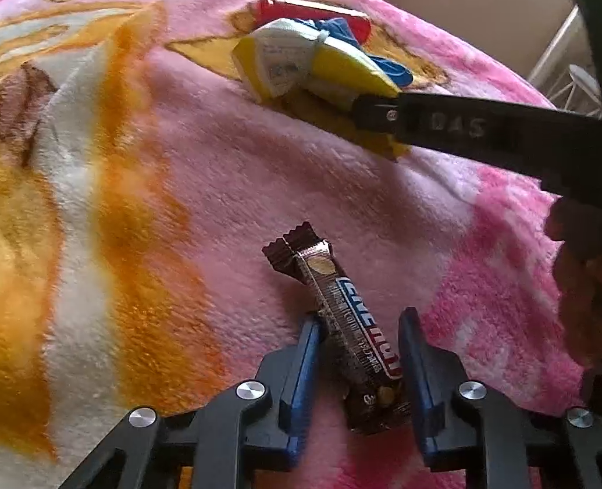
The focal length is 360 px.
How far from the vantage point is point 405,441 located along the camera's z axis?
10.2 cm

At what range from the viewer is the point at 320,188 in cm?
14.8

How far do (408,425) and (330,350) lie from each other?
0.037 meters

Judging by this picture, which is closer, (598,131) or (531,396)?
(598,131)

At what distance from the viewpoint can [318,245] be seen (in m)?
0.120

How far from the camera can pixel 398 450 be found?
0.100 m

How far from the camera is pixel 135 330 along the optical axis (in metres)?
0.103

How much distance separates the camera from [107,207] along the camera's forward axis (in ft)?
0.405

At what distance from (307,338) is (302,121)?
0.385 ft

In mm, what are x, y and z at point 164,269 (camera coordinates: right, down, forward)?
(-47, 8, 116)

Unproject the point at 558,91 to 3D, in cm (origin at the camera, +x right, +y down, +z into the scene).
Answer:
(85.6, -53.2, 90.8)

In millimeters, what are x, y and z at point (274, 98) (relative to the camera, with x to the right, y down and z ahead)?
(-16, -77, 179)

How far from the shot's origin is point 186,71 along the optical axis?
171mm

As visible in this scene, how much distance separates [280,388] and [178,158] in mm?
101

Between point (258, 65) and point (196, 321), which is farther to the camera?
point (258, 65)

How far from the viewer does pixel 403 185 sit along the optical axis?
0.514 ft

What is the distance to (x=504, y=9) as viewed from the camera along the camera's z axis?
1025 millimetres

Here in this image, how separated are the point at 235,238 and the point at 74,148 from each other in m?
0.092

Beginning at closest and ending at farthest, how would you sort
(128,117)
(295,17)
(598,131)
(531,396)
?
1. (598,131)
2. (531,396)
3. (128,117)
4. (295,17)

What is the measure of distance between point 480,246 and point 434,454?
4.43 inches

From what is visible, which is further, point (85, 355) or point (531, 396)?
point (531, 396)

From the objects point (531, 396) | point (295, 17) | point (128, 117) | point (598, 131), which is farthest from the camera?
point (295, 17)

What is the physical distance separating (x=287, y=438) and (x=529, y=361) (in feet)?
0.391
